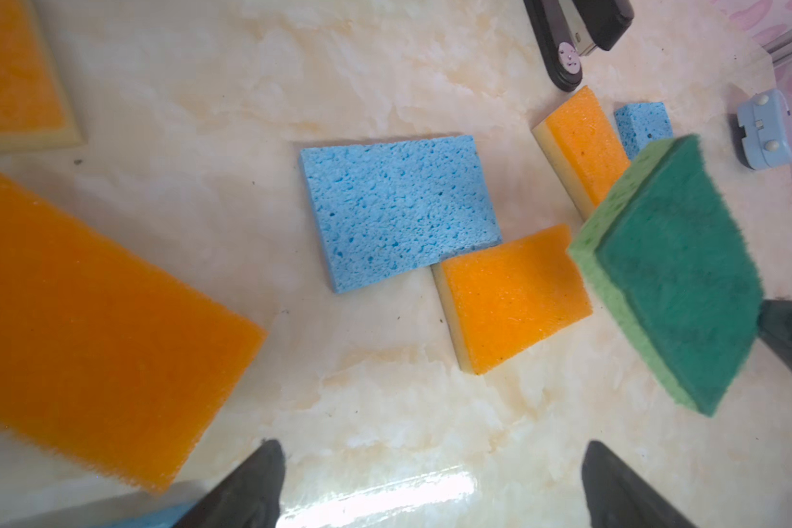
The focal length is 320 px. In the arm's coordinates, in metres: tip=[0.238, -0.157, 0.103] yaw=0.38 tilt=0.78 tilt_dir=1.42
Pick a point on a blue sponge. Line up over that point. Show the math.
Blue sponge: pixel (402, 206)
Where the gripper would land: (347, 404)
Error right in the image ≈ 0.025 m
Error up in the image ≈ 0.108 m
Image right, in the arm's axes = (cos(yaw), sin(yaw)) = (cos(0.38), sin(0.38)) = (0.929, 0.371)
Image up, in the arm's axes = (-sin(yaw), cos(yaw)) = (-0.371, 0.929)
Move = error right × image right + error up × image up = 0.025 × (0.929, 0.371) + 0.108 × (-0.371, 0.929) = (-0.017, 0.110) m
Goal = tip + move = (0.238, -0.157) + (-0.017, 0.110) = (0.221, -0.047) m
Length of the move = √((-0.017)² + 0.110²) = 0.111 m
Lined up already (within 0.02 m)? 0.111 ≥ 0.02, so no
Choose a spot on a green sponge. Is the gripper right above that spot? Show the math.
Green sponge: pixel (658, 249)
Where the gripper would land: (347, 404)
Error right in the image ≈ 0.110 m
Error up in the image ≈ 0.069 m
Image right, in the arm's axes = (cos(yaw), sin(yaw)) = (cos(0.38), sin(0.38)) = (0.929, 0.371)
Image up, in the arm's axes = (-sin(yaw), cos(yaw)) = (-0.371, 0.929)
Move = error right × image right + error up × image up = 0.110 × (0.929, 0.371) + 0.069 × (-0.371, 0.929) = (0.077, 0.105) m
Goal = tip + move = (0.238, -0.157) + (0.077, 0.105) = (0.315, -0.052) m
Length of the move = √(0.077² + 0.105²) = 0.130 m
Lined up (within 0.02 m)? 0.130 ≥ 0.02, so no
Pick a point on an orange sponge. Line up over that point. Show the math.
Orange sponge: pixel (117, 358)
Where the gripper would land: (347, 404)
Error right in the image ≈ -0.095 m
Error up in the image ≈ 0.026 m
Image right, in the arm's axes = (cos(yaw), sin(yaw)) = (cos(0.38), sin(0.38)) = (0.929, 0.371)
Image up, in the arm's axes = (-sin(yaw), cos(yaw)) = (-0.371, 0.929)
Move = error right × image right + error up × image up = -0.095 × (0.929, 0.371) + 0.026 × (-0.371, 0.929) = (-0.098, -0.011) m
Goal = tip + move = (0.238, -0.157) + (-0.098, -0.011) = (0.140, -0.168) m
Length of the move = √((-0.098)² + (-0.011)²) = 0.099 m
Lined up already (within 0.02 m)? 0.099 ≥ 0.02, so no
